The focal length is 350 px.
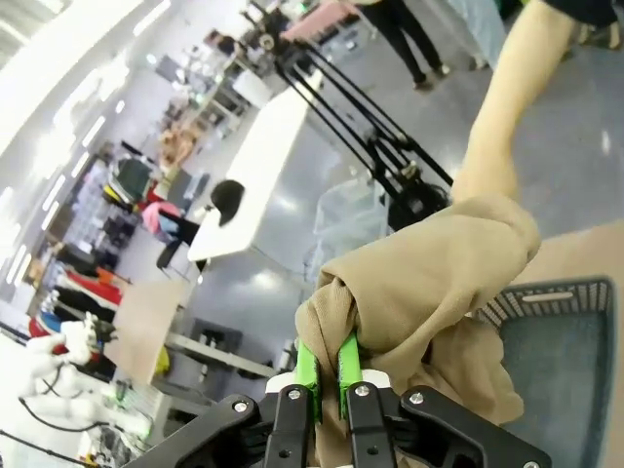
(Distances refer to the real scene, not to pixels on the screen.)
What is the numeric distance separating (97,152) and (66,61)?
6.363 feet

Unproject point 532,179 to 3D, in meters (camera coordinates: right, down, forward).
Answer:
(1.133, -0.281, 1.560)

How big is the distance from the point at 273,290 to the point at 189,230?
126.6 centimetres

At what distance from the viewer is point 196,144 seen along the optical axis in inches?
253.72

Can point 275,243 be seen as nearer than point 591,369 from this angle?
No

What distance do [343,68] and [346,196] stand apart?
2.233m

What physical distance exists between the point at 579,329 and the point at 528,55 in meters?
0.419

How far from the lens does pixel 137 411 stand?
5.597 feet

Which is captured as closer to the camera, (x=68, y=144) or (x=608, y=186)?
(x=608, y=186)

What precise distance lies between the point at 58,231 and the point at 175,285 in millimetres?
4454

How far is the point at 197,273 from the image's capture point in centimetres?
415.2

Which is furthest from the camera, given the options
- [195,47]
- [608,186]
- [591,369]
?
[195,47]

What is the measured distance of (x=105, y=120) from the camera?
5.157 metres

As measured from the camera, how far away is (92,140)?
199.34 inches

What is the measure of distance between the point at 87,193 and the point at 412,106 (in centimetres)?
524.9

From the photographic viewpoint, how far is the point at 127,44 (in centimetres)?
488.3

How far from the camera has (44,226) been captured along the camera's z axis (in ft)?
14.784

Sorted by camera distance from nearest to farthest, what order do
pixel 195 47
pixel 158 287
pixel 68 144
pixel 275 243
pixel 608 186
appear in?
pixel 608 186 → pixel 158 287 → pixel 275 243 → pixel 68 144 → pixel 195 47

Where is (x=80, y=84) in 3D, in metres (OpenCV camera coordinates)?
(-3.703, -2.415, 4.486)

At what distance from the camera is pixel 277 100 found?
7.111 feet

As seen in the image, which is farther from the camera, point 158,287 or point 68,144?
point 68,144

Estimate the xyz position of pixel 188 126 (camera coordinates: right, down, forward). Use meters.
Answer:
(-2.307, -2.044, 6.217)

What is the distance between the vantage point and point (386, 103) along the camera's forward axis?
9.467 feet
